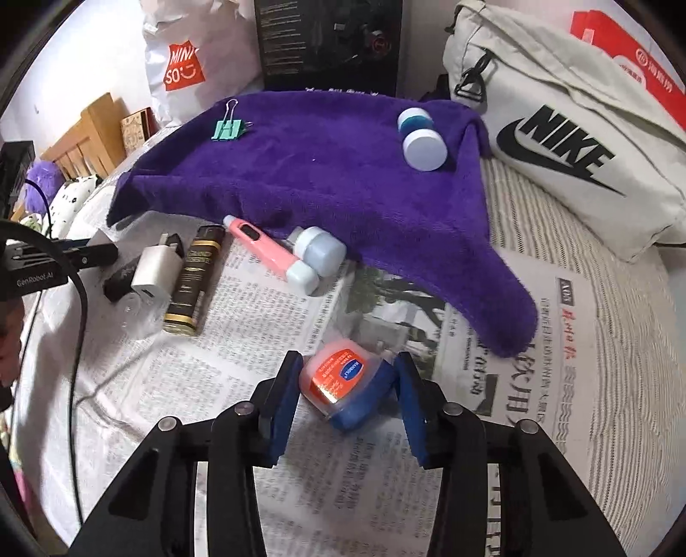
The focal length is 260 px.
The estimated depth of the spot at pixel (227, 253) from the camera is 6.5 in.
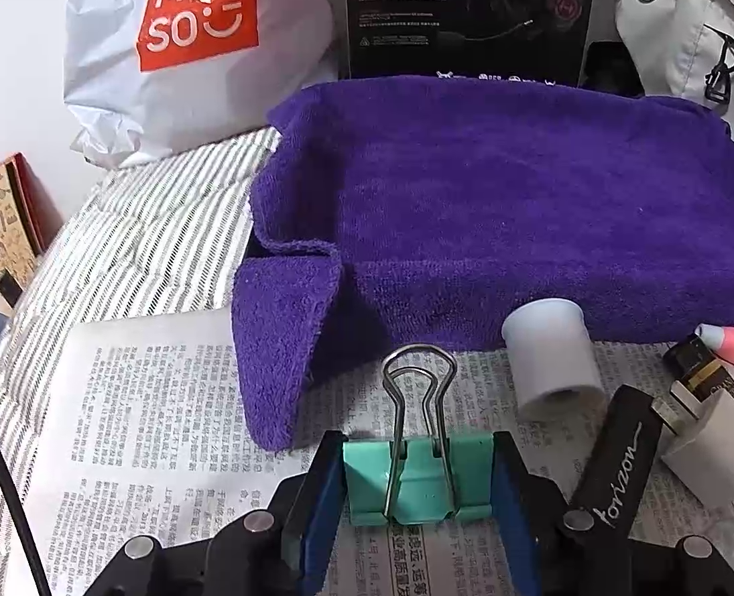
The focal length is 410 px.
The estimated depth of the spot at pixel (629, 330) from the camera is 5.3 in.
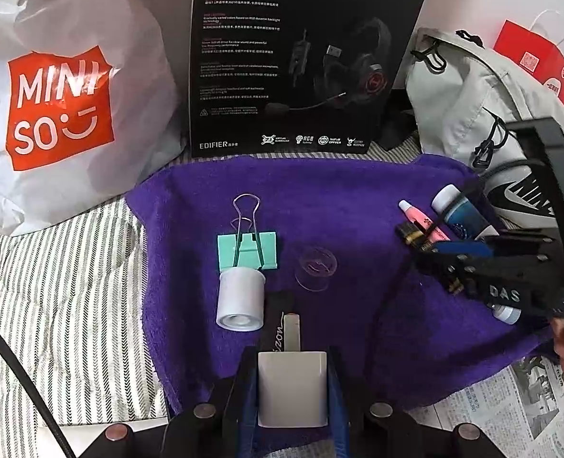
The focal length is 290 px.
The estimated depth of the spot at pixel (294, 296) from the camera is 7.4 in.
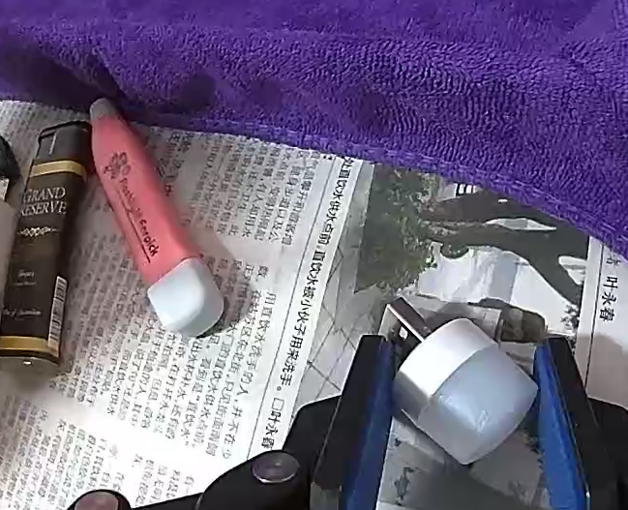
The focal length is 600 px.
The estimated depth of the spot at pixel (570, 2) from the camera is 6.0 in.
